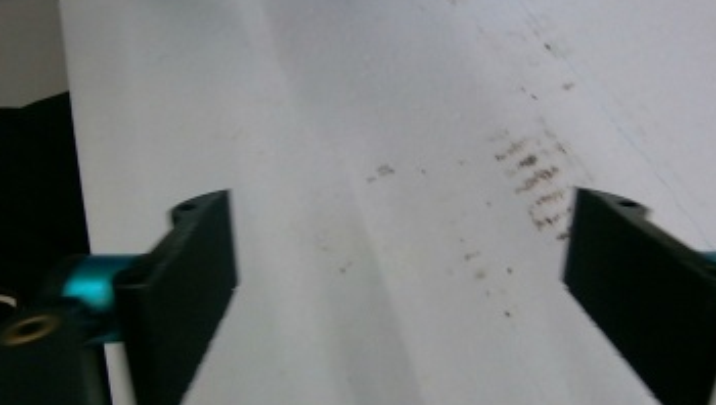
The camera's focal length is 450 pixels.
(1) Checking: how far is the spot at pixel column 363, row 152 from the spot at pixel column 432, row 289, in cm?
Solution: ~8.6 cm
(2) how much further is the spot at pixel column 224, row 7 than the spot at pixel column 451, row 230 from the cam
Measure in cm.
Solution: It's 6.7 cm deeper.
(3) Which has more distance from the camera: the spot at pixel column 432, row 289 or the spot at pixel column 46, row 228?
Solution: That's the spot at pixel column 46, row 228.
